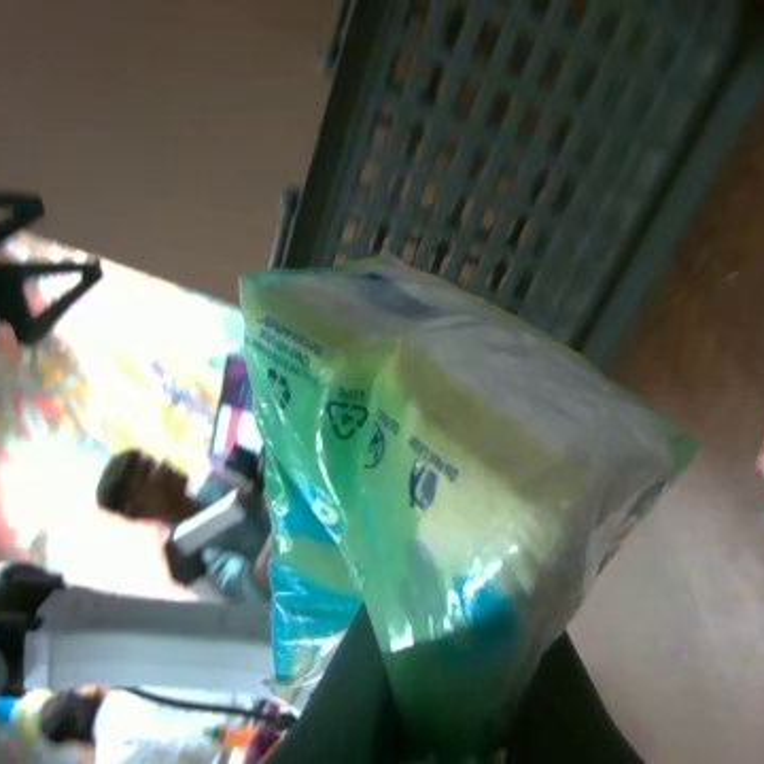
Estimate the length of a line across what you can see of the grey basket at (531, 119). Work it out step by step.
Physical span: about 27.4 cm
Opposite edges: (334, 80), (704, 193)
Span in the image = sqrt((704 - 334)^2 + (193 - 80)^2) = 387 px
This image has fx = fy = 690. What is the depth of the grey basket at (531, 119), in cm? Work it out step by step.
Distance = focal length * physical span / span in the image = 690 * 27.4 / 387 = 48.9 cm
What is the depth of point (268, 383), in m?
0.092
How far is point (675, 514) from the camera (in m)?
0.414
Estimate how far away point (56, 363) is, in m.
3.262
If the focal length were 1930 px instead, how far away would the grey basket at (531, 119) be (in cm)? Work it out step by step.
Distance = focal length * physical span / span in the image = 1930 * 27.4 / 387 = 136.6 cm
